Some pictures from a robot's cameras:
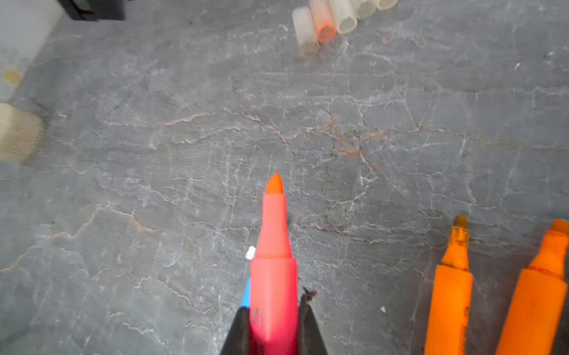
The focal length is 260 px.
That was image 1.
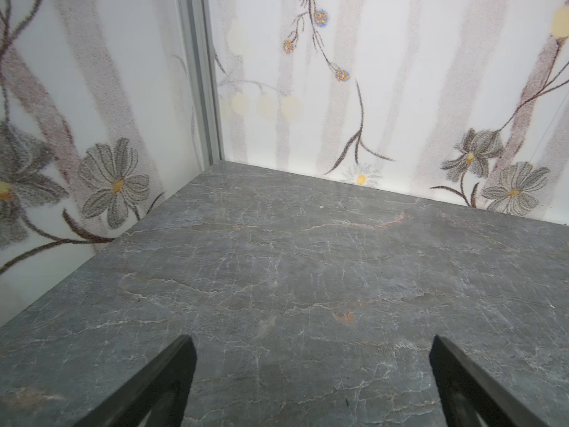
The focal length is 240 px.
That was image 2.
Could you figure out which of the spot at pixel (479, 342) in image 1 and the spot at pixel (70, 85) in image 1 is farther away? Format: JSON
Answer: {"value": "spot at pixel (70, 85) in image 1"}
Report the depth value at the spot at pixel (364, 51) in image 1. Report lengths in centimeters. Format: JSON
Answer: {"value_cm": 19.4}
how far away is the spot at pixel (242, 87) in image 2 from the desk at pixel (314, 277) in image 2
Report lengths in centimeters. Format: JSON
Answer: {"value_cm": 36.0}
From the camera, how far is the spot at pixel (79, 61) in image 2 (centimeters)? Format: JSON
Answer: {"value_cm": 28.5}
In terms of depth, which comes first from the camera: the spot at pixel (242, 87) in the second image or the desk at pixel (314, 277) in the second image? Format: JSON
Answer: {"value": "desk at pixel (314, 277) in the second image"}
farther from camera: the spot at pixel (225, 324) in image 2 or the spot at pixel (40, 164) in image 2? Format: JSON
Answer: {"value": "spot at pixel (40, 164) in image 2"}
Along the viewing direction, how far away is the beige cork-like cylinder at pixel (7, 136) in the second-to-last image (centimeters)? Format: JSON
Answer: {"value_cm": 28.5}
